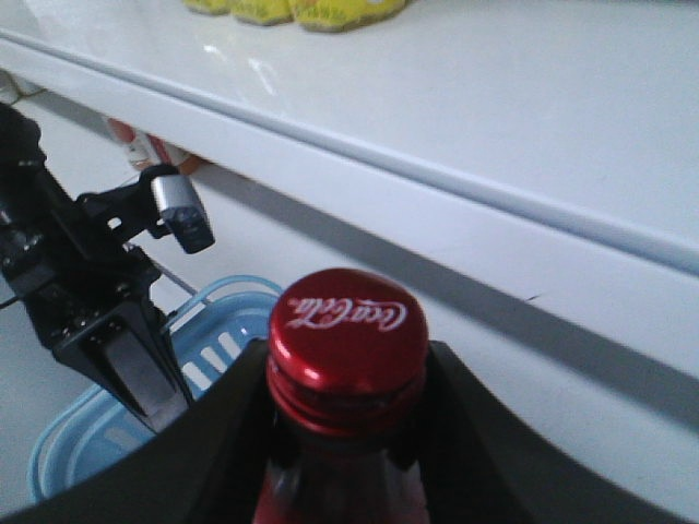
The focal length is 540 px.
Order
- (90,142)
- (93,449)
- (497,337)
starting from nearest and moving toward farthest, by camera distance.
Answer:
1. (93,449)
2. (497,337)
3. (90,142)

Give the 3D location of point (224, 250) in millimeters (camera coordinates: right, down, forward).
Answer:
(-152, 8, 664)

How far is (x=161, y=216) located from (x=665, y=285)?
0.885 feet

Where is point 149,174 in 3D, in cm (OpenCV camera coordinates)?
(-11.8, -4.1, 32.2)

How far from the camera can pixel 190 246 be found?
0.358m

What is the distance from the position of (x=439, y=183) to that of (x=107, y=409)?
28.7 cm

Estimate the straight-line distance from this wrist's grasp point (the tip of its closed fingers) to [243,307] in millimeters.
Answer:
303

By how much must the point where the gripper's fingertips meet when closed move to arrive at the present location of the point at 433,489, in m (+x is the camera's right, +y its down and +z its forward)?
(0.016, 0.017, -0.017)

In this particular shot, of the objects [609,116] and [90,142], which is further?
[90,142]

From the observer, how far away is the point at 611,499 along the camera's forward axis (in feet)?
0.210

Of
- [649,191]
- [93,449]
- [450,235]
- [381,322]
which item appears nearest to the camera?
[381,322]

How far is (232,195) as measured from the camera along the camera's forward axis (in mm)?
754

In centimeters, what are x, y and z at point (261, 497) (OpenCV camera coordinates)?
(-1.8, 5.3, 11.4)

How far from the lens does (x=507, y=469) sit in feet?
0.232

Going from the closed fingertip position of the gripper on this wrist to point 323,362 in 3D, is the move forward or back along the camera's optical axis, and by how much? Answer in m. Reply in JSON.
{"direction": "back", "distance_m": 0.032}

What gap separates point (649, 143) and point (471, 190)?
0.059 meters

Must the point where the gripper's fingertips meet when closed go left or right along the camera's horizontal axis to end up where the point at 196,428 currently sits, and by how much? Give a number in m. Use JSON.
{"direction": "left", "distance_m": 0.023}

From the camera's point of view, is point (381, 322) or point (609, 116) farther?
point (609, 116)

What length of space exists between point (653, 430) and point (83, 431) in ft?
1.312

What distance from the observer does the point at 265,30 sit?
0.337 metres

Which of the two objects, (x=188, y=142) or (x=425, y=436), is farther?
(x=188, y=142)

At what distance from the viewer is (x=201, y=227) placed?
349 mm

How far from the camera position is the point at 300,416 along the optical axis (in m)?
0.092

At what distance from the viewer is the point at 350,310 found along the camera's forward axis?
0.315 ft

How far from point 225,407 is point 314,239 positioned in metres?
0.565

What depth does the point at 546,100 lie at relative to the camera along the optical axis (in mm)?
212

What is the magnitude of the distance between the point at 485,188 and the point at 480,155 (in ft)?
0.058
